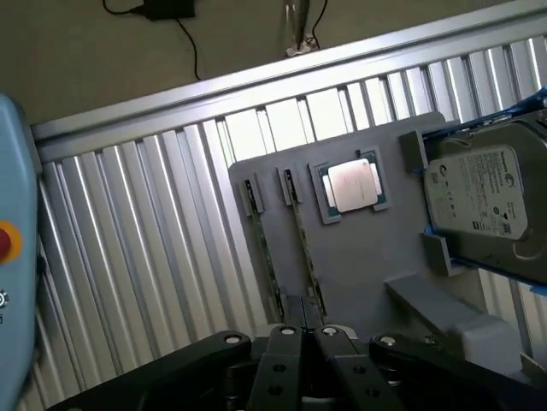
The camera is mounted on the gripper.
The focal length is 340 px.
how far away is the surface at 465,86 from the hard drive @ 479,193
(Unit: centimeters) About 14.4 centimeters.
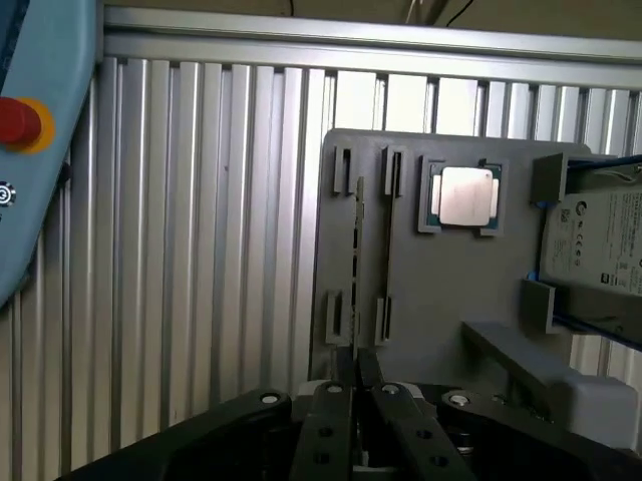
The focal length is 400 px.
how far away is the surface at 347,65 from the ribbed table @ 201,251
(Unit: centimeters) About 18.3 centimeters.
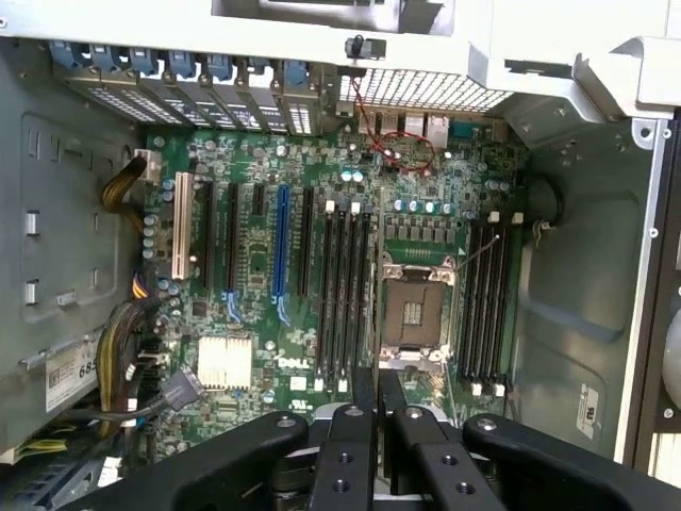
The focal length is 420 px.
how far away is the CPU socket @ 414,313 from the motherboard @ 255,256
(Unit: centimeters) About 14.5 centimeters.
